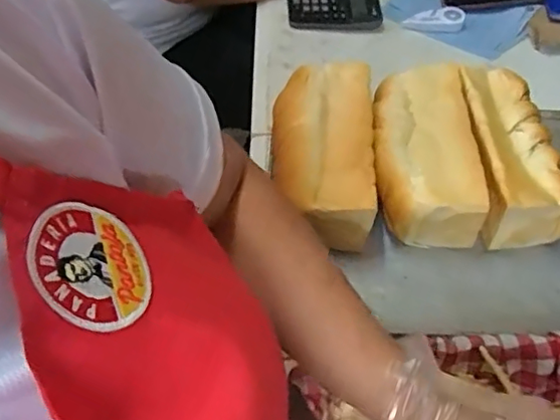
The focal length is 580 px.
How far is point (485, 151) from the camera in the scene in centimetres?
63.5

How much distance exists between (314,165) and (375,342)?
0.918 feet

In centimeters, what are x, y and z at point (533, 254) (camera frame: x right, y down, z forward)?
(28.6, 5.0, 65.1)

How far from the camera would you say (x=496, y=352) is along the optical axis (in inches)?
20.32

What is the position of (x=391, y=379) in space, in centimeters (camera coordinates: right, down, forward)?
(6.7, 10.1, 35.0)

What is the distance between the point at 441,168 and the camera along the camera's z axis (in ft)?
2.00

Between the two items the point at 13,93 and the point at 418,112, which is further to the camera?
the point at 418,112

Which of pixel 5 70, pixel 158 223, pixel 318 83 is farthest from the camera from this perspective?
pixel 318 83

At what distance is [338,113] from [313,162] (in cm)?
8.1

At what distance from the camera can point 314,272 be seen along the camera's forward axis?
37.3cm

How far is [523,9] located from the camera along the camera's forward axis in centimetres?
88.1

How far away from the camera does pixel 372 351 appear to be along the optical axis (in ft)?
1.19

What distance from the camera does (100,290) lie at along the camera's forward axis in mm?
215

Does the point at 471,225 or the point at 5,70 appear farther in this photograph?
the point at 471,225

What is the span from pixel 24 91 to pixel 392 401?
260 millimetres

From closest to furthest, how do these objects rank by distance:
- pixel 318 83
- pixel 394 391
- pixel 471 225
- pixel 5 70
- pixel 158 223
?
pixel 5 70 → pixel 158 223 → pixel 394 391 → pixel 471 225 → pixel 318 83

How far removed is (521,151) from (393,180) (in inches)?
6.37

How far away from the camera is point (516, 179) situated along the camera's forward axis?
61.8cm

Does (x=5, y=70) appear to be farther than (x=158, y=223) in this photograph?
No

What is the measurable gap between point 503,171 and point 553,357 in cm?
19.8

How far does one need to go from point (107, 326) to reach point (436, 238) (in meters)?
0.48

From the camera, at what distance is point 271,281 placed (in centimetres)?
37.7

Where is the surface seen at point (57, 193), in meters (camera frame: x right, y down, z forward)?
(-0.081, -0.006, 0.216)
